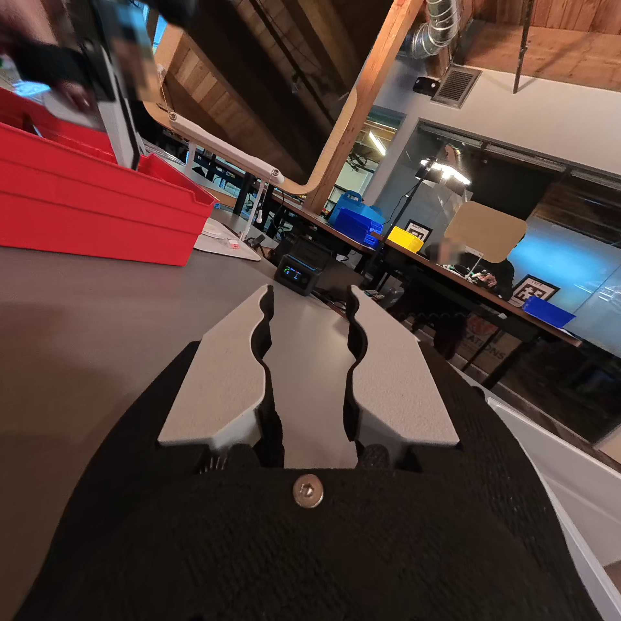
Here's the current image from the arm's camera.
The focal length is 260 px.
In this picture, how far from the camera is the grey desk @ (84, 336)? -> Around 7.5 in.
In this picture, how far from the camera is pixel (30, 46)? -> Around 8.3 in.
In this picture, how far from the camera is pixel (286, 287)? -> Around 19.1 in.
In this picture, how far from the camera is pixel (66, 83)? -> Around 8.9 in.
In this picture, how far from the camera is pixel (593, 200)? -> Around 108.4 in.
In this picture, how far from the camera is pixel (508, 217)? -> Around 52.0 in.
